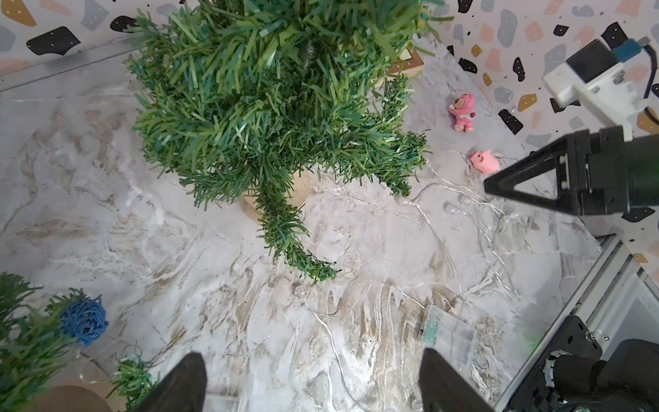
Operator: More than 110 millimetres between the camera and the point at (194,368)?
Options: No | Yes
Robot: No
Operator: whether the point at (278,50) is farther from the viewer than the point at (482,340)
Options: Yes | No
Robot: No
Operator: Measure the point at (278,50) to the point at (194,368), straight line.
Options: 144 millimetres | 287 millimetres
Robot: 144 millimetres
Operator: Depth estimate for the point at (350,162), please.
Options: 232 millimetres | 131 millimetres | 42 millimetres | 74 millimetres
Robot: 232 millimetres
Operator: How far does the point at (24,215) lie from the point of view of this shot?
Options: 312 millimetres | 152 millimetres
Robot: 312 millimetres
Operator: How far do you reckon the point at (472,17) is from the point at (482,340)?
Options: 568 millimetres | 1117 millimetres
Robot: 568 millimetres
